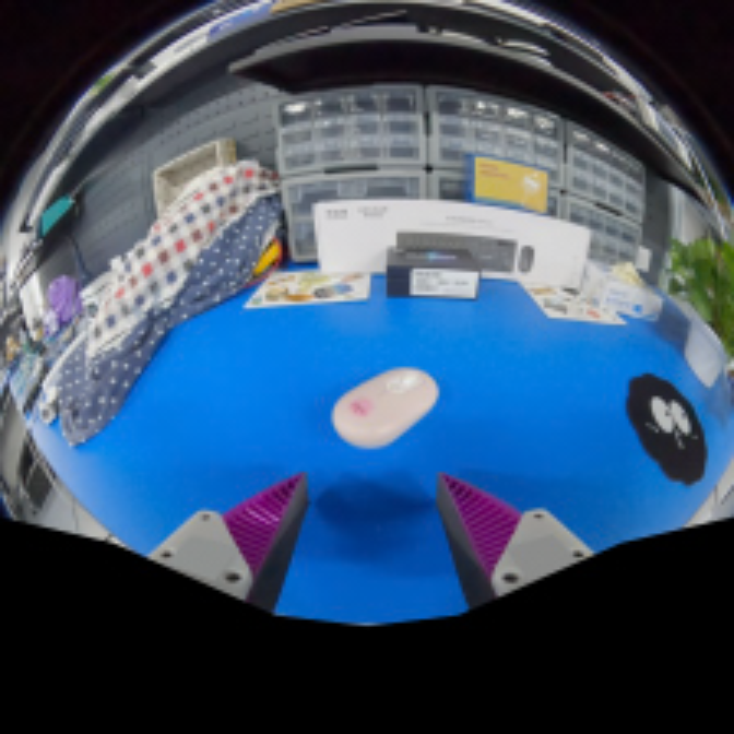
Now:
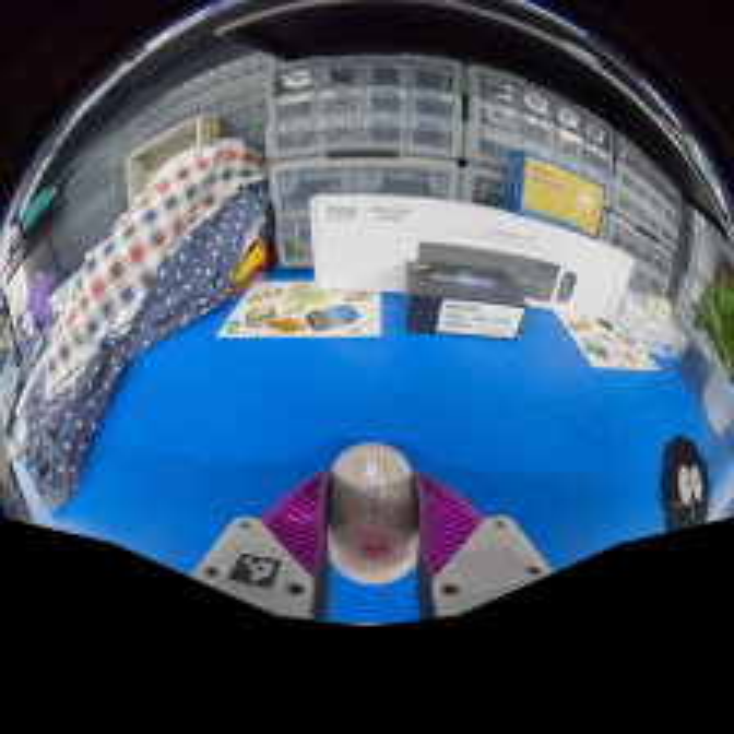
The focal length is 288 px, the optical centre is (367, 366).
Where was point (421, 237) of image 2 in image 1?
[397, 228]
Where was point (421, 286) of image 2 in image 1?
[396, 261]
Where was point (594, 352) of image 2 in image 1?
[553, 307]
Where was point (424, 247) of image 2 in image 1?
[400, 235]
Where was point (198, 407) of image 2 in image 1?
[230, 349]
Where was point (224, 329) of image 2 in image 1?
[249, 302]
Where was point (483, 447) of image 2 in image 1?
[439, 360]
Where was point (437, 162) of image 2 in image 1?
[409, 170]
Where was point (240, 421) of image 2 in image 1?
[262, 352]
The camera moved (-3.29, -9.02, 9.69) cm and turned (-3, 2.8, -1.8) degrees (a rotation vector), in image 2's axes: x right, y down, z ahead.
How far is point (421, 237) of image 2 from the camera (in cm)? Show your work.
Same point in image 1: (397, 228)
Lens distortion: too large to triangulate
Depth ≈ 34.7 cm
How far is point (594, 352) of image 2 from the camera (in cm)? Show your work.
Same point in image 1: (553, 307)
Lens distortion: too large to triangulate
Depth ≈ 31.8 cm
